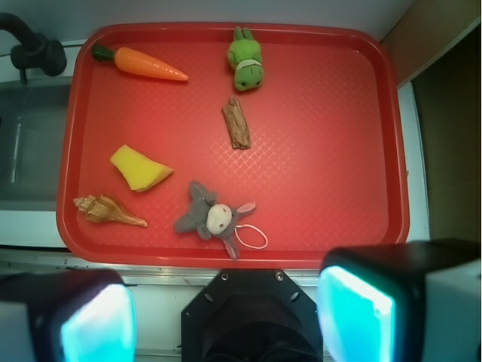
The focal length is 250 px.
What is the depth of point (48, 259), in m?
0.291
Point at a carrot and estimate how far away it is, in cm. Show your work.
Position in the image: (147, 64)
Endpoints: (136, 74), (143, 53)
Span in pixels = √((143 − 136)² + (74 − 53)²) = 22 px
Actual span ≈ 2.6 cm
Distance from the camera = focal length × actual span ÷ span in pixels = 250 × 2.6 ÷ 22 = 29.5 cm
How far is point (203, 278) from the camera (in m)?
0.278
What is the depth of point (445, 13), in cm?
21.0
